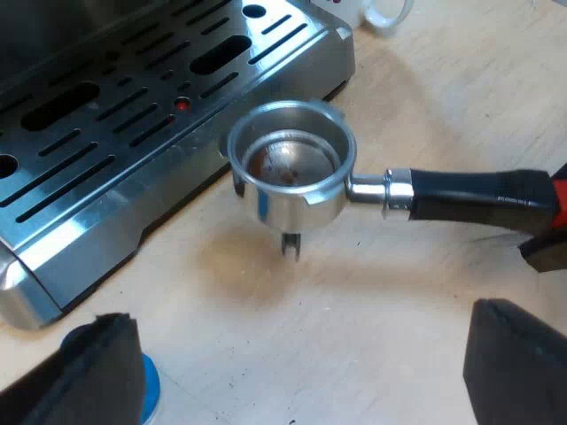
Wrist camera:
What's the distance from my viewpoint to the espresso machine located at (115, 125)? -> approximately 34.3 cm
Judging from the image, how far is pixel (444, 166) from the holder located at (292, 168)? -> approximately 18.4 cm
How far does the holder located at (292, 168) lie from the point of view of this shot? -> approximately 28.5 cm
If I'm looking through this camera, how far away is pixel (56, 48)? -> approximately 37.0 cm
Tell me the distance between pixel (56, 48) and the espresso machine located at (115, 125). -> approximately 8.0 cm
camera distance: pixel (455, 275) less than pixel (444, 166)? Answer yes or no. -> yes
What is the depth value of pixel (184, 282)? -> approximately 34.7 cm
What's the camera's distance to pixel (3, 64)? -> approximately 34.5 cm
